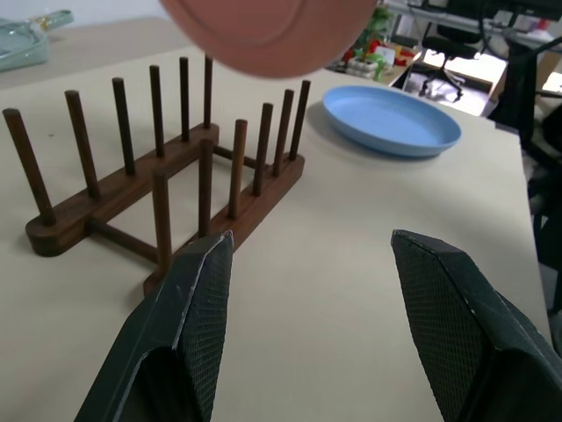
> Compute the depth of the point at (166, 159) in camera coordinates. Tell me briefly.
Along the camera's viewing axis, the point at (166, 159) is 12.4in out.
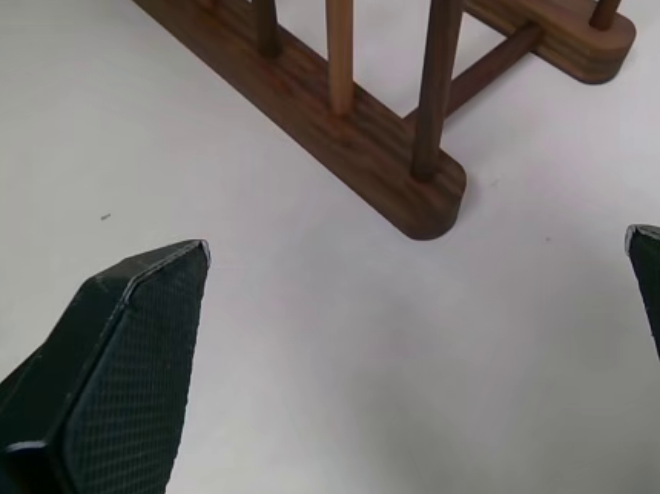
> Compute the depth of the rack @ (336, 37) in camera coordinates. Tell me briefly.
Along the camera's viewing axis, the rack @ (336, 37) is 6.8in out.
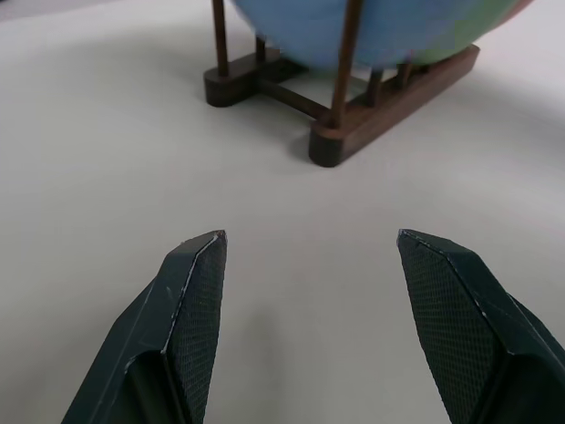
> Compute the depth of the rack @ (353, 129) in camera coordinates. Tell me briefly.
Along the camera's viewing axis, the rack @ (353, 129) is 8.2in out.
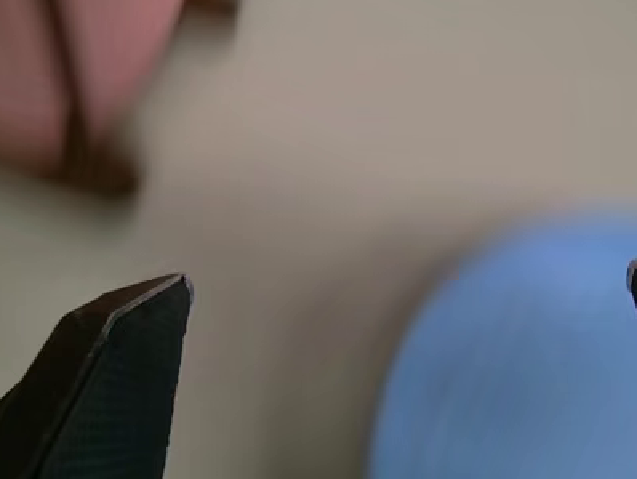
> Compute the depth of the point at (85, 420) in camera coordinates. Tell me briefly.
Along the camera's viewing axis, the point at (85, 420) is 2.6in out.
